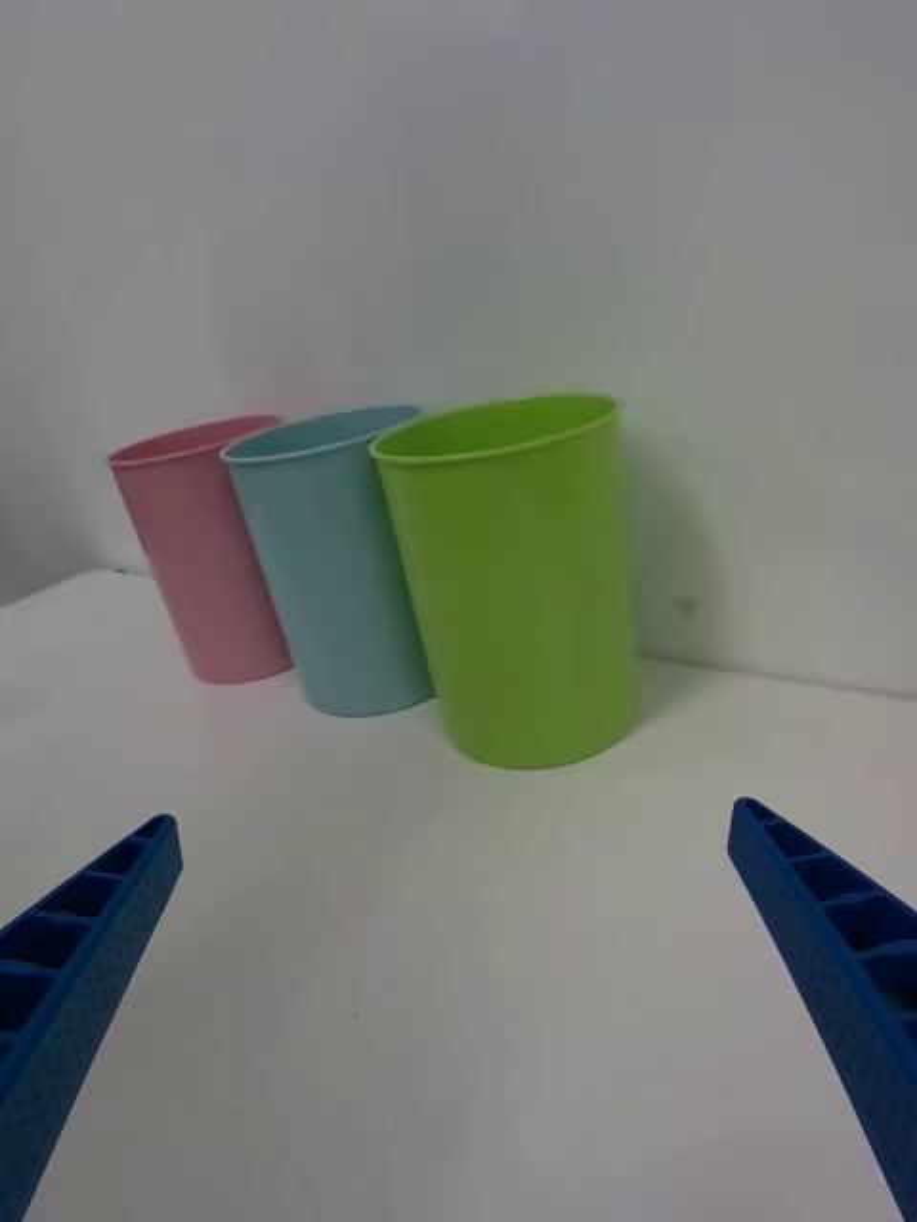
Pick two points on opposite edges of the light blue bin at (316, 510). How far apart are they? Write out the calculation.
True size ≈ 25.9 cm
Edge pixels: (319, 417), (333, 713)
Size in pixels = √((333 − 319)² + (713 − 417)²) = 296 px
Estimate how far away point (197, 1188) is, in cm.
30.6
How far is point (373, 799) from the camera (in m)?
0.521
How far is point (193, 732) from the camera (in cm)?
64.9
